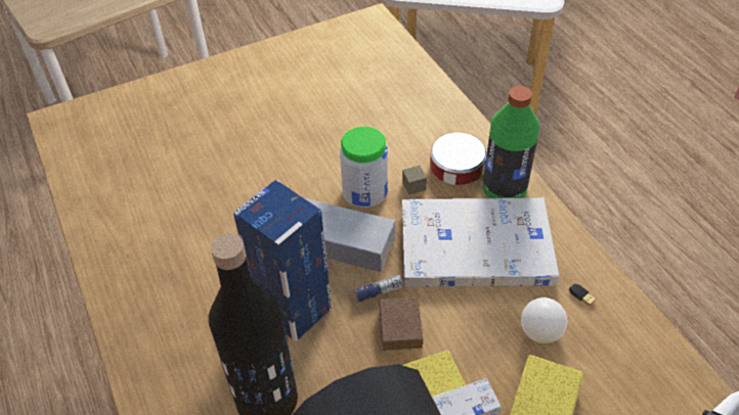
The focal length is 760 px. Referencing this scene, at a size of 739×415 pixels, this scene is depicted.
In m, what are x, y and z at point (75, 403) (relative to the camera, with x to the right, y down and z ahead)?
(-0.648, 0.432, 1.670)

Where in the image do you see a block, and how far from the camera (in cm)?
(414, 180), 112.9 cm

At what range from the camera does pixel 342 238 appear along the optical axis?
1.041 m

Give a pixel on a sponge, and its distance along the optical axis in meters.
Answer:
(544, 407), 0.876 meters

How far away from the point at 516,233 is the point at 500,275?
7.8 centimetres

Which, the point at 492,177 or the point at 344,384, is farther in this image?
the point at 492,177

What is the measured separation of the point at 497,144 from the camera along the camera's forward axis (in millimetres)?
1055

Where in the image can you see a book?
(477, 242)

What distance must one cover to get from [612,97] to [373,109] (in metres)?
1.266

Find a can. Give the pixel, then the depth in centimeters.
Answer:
(458, 158), 114.6 centimeters

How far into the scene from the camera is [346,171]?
1082mm

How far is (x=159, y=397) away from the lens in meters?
0.934

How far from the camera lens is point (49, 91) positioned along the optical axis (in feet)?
7.585

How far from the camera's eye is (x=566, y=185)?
206.9 centimetres

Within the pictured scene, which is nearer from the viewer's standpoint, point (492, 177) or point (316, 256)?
point (316, 256)

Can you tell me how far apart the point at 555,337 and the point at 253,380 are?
377 mm

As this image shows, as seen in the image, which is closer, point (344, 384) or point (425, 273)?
point (344, 384)

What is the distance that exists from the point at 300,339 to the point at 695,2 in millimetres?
2201

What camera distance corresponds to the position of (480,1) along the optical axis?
184.9 centimetres

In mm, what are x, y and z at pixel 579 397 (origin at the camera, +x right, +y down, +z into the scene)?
(254, 230, 924)

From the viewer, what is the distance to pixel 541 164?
2124 mm
